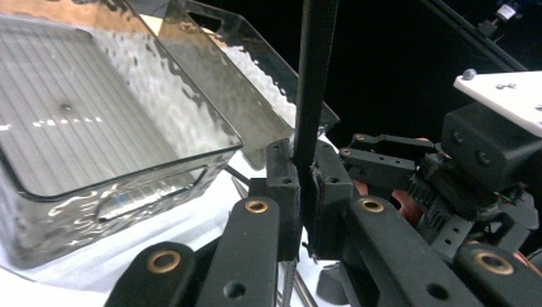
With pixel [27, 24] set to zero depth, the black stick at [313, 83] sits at -21.3 cm.
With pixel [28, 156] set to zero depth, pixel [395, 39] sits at 80.0 cm.
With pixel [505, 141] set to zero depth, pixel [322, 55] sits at -7.2 cm.
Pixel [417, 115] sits 100.1 cm from the camera.
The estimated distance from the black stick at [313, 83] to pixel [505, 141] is 12.9 cm.
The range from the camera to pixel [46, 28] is 30.0 cm.
